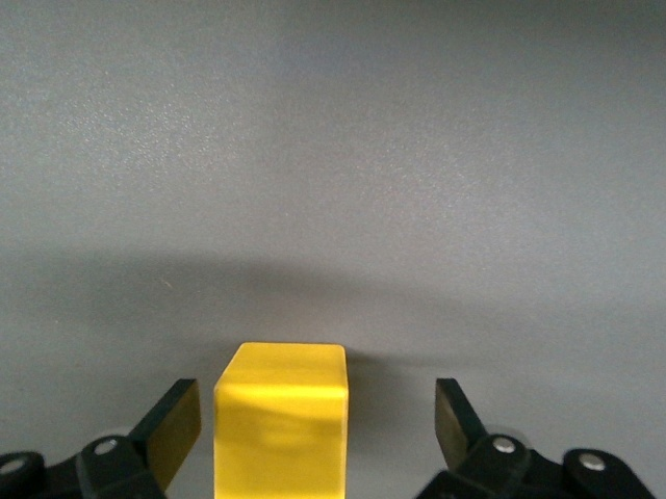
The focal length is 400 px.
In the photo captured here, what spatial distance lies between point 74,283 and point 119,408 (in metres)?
0.07

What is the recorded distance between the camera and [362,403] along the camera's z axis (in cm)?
20.0

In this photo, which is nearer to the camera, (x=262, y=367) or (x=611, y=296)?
(x=262, y=367)

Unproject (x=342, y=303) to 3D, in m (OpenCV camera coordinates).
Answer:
(0.003, 0.025, 0.195)

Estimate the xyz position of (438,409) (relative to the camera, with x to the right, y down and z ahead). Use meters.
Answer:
(0.037, 0.057, 0.143)

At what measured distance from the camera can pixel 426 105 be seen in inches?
7.42

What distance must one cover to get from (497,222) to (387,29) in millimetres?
105

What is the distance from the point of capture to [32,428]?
195 millimetres

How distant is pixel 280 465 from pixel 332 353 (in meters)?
0.05

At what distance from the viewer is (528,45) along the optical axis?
0.19 m

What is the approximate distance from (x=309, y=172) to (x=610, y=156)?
0.15 m

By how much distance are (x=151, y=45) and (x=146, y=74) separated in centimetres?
1.3

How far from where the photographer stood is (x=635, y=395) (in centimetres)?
20.6

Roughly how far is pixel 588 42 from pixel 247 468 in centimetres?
23.9

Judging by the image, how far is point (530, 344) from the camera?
20.1 cm

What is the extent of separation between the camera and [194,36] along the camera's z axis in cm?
18.1

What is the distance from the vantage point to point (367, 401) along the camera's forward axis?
0.20 m

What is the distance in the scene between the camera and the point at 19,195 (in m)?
0.18

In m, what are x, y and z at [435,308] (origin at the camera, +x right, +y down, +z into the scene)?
(0.049, 0.028, 0.198)
